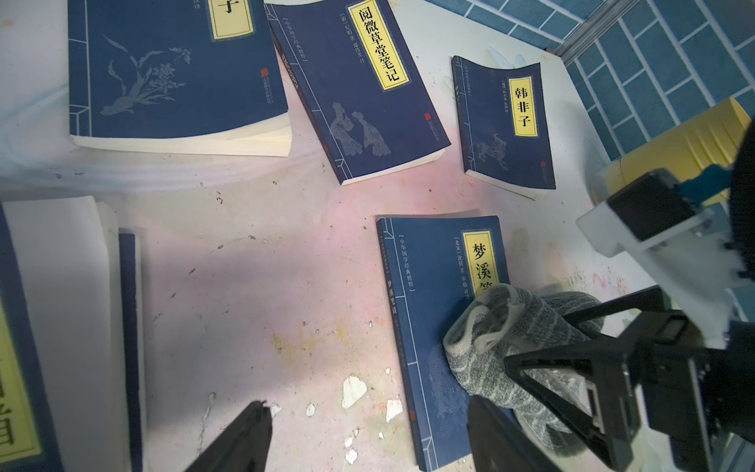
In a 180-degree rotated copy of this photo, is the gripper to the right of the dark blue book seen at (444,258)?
yes
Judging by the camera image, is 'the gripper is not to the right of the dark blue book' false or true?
true
